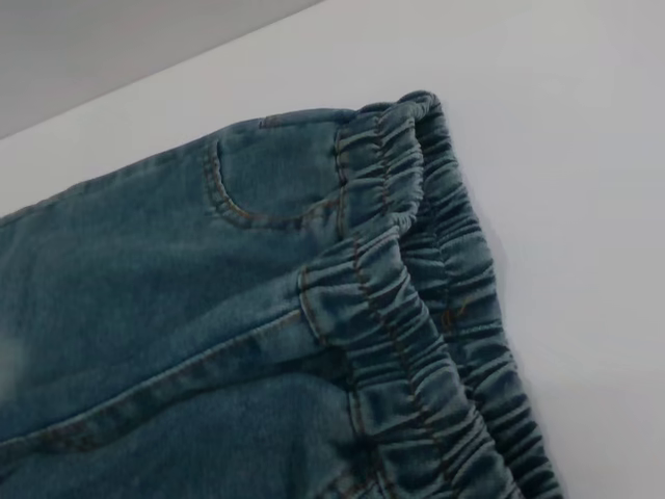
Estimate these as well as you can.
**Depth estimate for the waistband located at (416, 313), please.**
239 mm.

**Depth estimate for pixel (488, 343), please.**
237 mm.

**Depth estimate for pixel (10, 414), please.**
317 mm.

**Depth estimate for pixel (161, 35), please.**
415 mm.

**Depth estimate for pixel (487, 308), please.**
244 mm.

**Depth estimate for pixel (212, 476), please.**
253 mm.

